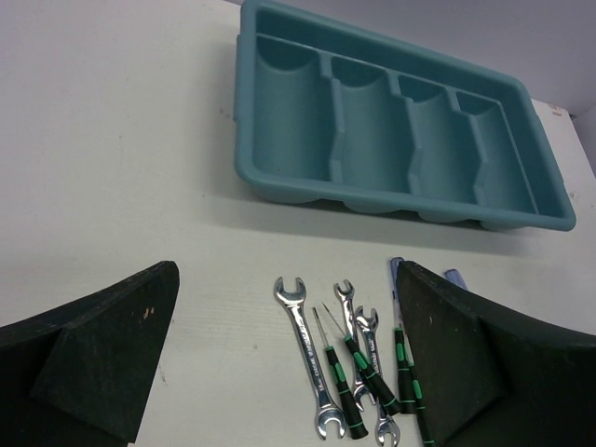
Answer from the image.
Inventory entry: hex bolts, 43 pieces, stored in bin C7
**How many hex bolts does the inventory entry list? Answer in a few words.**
43 pieces

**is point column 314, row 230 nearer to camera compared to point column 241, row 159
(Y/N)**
N

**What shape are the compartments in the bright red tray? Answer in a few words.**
The tray is teal, not red.

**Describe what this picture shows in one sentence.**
Two dark gripper fingers are over a white table where wrenches and green-and-black screwdrivers lie in front of an empty teal tray with long compartments.

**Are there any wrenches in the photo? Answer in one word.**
Yes

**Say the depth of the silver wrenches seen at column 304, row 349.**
It's 0.405 metres away.

